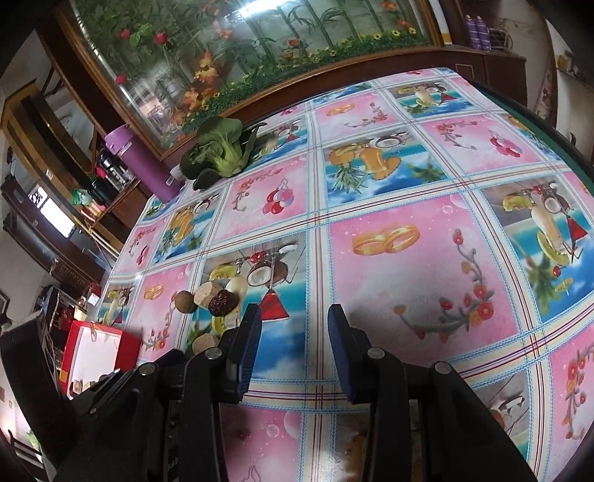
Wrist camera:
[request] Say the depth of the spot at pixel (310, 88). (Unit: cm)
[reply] approximately 90.9 centimetres
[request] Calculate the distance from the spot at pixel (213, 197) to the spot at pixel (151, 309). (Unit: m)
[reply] approximately 0.196 metres
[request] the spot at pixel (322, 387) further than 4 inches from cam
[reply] yes
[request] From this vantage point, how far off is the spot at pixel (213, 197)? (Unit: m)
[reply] approximately 0.343 metres
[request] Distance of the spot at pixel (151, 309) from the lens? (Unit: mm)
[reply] approximately 248 millimetres
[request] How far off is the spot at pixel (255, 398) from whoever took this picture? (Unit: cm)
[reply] approximately 13.4 centimetres
